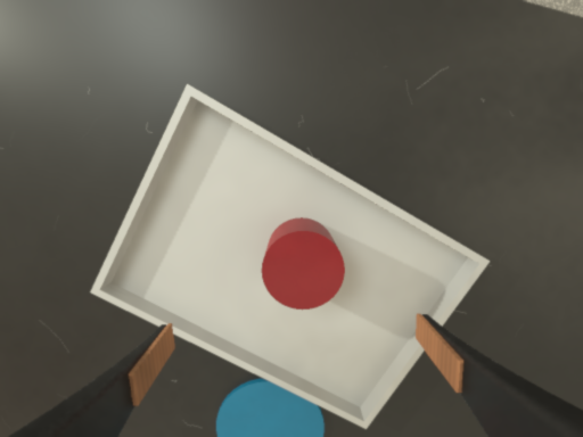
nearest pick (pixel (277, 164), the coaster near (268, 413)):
pixel (277, 164)
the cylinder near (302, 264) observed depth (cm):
16.8
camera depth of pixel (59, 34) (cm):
18.6
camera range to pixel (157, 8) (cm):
18.2
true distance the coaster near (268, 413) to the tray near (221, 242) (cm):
15.0
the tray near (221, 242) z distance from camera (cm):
20.9
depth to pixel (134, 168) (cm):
20.2
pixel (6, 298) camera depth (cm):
22.1
